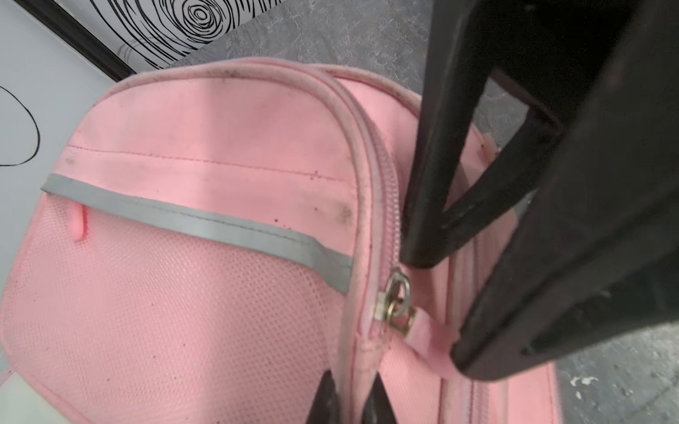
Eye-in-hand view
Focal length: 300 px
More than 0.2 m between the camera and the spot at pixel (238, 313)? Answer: nope
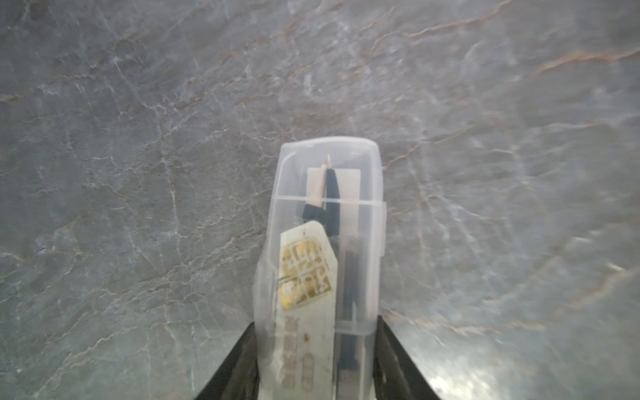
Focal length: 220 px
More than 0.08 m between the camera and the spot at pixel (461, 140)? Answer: yep
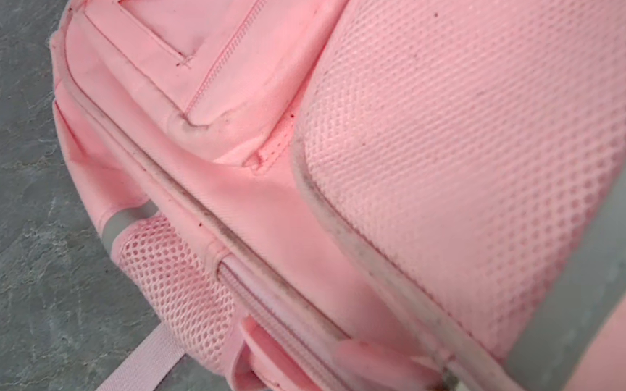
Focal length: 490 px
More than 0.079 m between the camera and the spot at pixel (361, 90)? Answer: yep
